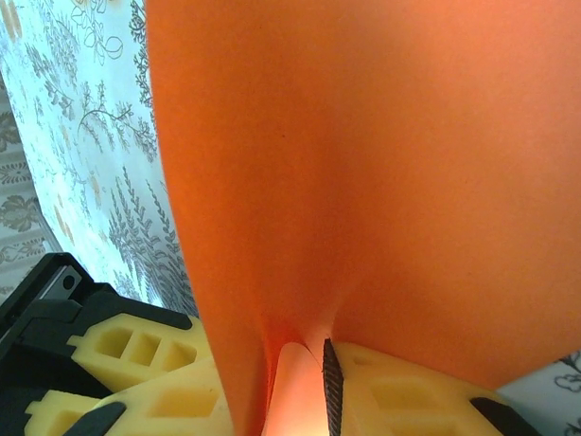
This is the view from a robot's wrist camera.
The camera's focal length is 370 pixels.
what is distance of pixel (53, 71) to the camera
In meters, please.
~0.241 m
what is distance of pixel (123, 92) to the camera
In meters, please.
~0.156 m
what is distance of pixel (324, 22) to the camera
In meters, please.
~0.065 m
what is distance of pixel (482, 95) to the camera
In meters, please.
~0.052 m
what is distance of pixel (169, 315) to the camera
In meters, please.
~0.134 m
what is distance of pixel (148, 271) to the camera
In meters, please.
~0.206 m
